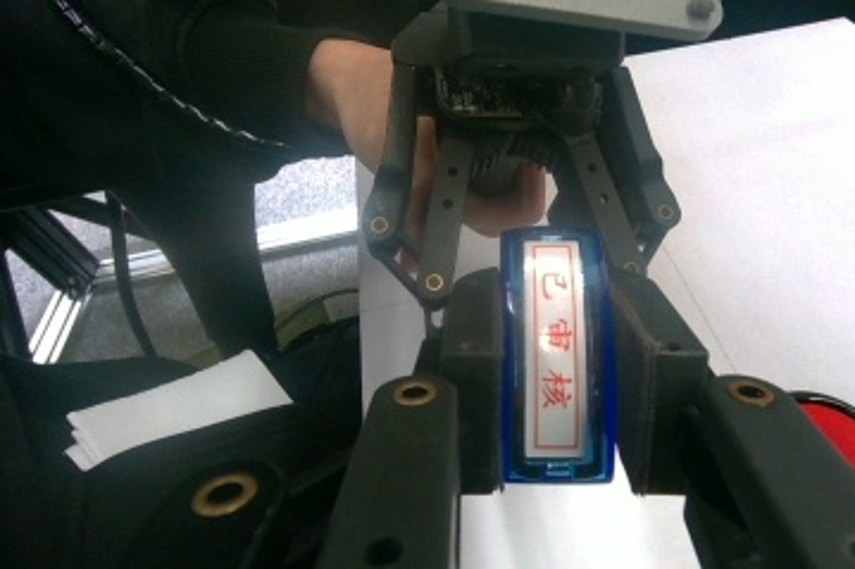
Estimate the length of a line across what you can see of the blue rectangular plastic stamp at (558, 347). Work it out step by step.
Real span ≈ 4.8 cm
Edges: (558, 232), (558, 482)
Apparent span = 482 - 232 = 250 px
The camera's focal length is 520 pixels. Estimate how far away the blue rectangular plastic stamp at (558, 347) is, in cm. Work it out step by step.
Depth = focal length × real span / apparent span = 520 × 4.8 / 250 = 10.0 cm
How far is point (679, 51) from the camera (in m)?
0.50
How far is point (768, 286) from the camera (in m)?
0.31
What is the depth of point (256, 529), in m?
0.05
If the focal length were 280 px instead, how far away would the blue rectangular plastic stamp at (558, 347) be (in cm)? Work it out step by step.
Depth = focal length × real span / apparent span = 280 × 4.8 / 250 = 5.4 cm
